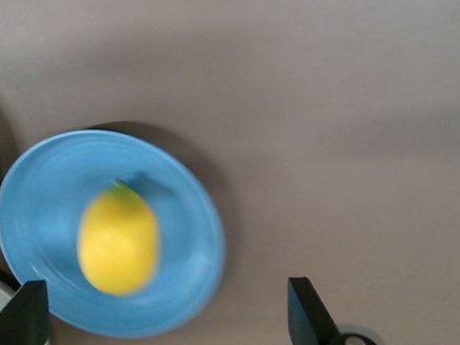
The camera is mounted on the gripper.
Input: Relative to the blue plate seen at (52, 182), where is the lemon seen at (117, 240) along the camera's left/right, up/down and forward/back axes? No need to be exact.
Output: 0.07 m right, 0.04 m down, 0.05 m back
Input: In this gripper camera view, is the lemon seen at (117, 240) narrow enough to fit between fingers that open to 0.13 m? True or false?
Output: True
